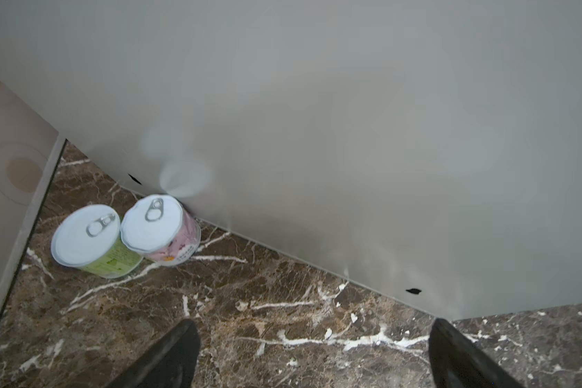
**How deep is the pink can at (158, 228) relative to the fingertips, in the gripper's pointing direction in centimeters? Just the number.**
19.2

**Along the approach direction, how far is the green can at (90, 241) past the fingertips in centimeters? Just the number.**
17.6

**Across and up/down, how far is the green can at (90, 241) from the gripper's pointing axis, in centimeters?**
left by 26.8 / down by 8.0

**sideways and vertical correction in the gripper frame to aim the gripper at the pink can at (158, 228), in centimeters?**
left by 19.3 / down by 7.3

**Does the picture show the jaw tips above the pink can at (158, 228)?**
no

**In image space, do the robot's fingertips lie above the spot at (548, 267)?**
no

